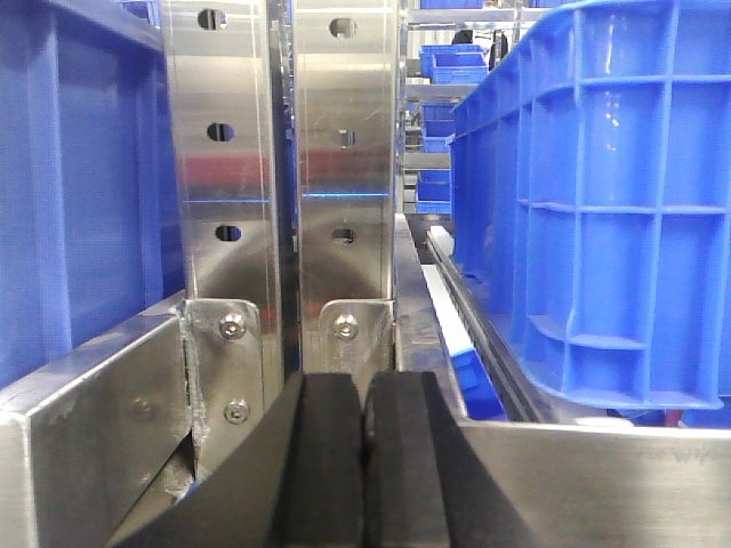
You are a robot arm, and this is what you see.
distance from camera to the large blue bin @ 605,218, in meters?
It's roughly 0.236 meters from the lens.
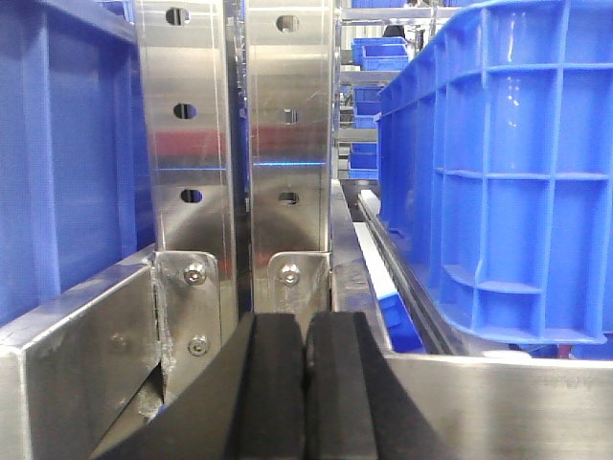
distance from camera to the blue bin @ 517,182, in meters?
It's roughly 0.235 meters from the lens.
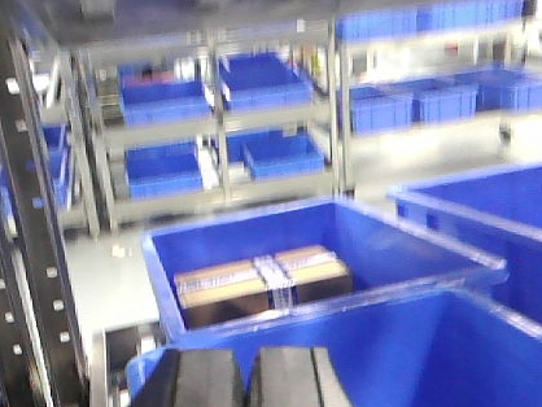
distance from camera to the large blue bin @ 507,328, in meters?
It's roughly 0.539 meters from the lens.
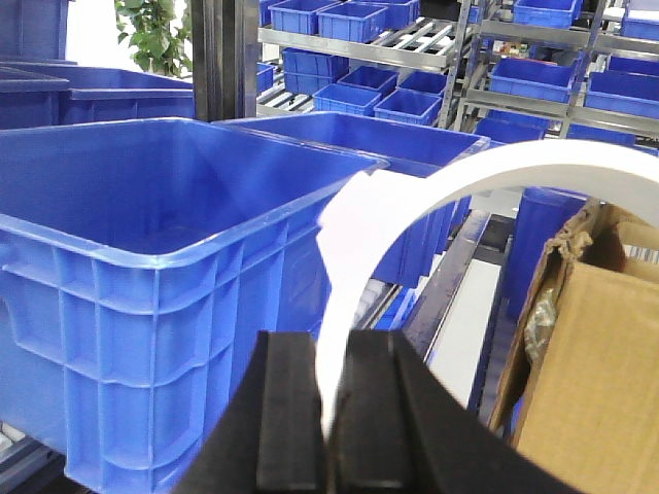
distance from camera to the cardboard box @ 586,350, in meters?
It's roughly 0.289 meters from the lens.
